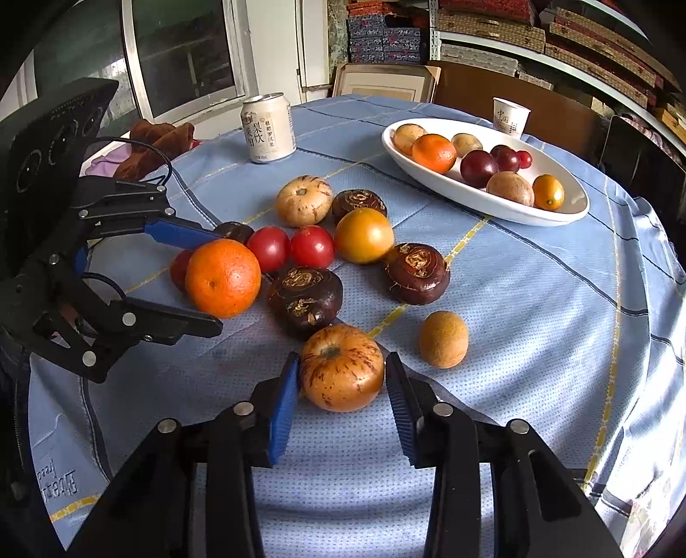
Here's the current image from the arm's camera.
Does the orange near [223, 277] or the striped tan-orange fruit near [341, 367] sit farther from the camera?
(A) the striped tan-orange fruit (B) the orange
B
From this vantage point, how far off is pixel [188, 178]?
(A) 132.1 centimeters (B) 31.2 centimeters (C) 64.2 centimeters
B
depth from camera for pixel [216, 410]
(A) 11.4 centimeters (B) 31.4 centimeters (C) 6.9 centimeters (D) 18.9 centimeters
A
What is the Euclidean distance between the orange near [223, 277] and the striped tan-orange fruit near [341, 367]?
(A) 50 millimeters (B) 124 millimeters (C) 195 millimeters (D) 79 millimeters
D
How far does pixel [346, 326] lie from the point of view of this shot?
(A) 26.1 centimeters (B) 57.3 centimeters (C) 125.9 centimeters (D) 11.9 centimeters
D
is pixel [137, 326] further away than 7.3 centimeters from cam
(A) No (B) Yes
B
